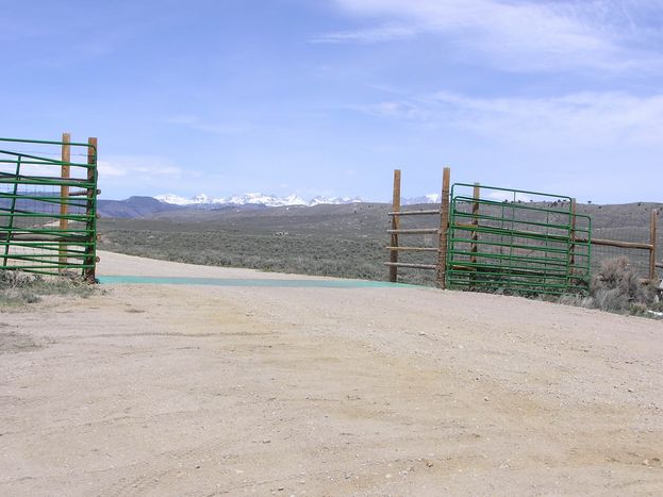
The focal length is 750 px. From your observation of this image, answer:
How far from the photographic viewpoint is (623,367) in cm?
847

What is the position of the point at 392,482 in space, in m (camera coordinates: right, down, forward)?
(0.40, 1.55, 4.95)

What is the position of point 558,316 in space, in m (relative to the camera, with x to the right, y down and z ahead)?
(3.73, 1.12, 12.28)

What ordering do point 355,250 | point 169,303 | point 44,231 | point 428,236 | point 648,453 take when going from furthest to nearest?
point 428,236 → point 355,250 → point 44,231 → point 169,303 → point 648,453

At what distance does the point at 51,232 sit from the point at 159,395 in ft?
24.1

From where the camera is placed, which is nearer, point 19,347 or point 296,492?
point 296,492

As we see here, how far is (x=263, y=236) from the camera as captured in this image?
2420 inches

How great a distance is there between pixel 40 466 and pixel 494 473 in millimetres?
3066

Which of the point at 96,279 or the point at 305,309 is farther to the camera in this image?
the point at 96,279

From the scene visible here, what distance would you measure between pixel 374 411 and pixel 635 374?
354cm

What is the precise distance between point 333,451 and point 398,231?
12.5 m

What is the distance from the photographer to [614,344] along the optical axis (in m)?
9.85

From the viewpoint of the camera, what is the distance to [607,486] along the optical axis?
5.12 m

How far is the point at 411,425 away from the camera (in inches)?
235

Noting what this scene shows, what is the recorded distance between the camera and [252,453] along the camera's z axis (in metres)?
5.26

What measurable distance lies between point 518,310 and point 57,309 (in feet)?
24.3

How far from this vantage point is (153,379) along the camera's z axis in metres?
6.70

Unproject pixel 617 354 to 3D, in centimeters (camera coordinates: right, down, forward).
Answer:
(351, 131, 916)

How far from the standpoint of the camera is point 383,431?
5805 millimetres

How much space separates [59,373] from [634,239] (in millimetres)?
47287

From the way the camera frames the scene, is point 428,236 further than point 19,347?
Yes

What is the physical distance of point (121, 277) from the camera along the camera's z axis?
14.8m

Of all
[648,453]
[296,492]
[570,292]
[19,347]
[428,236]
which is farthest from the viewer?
[428,236]
